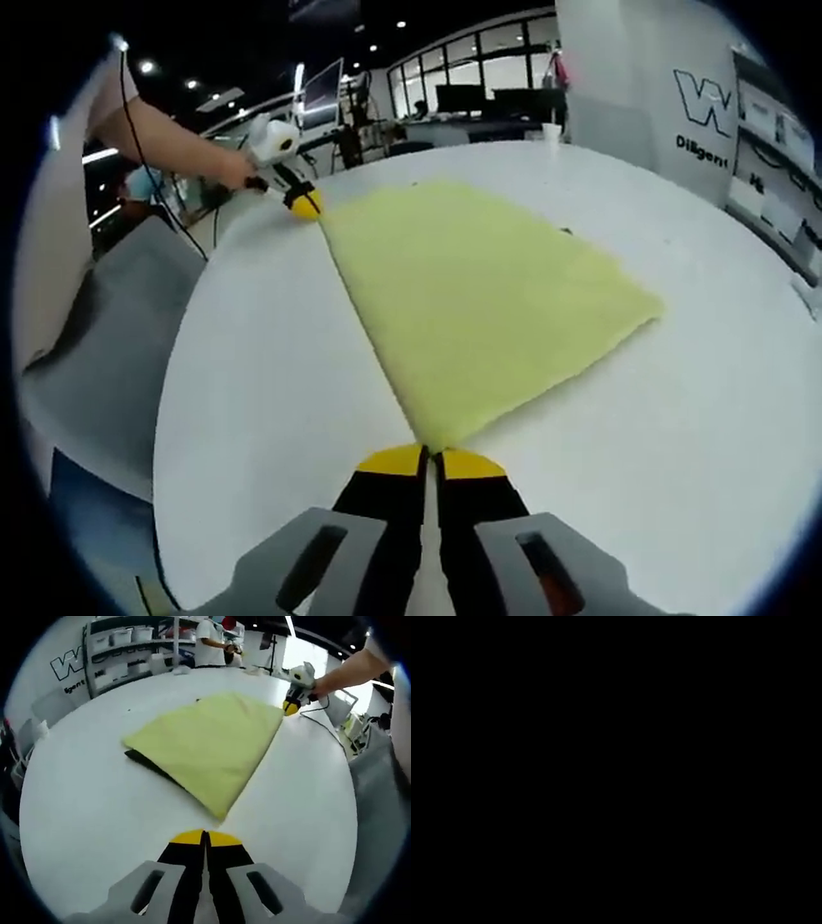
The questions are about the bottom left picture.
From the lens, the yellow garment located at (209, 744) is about 21 cm away.
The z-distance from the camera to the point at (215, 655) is 113 cm.
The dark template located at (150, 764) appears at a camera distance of 18 cm.
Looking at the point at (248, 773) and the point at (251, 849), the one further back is the point at (248, 773).
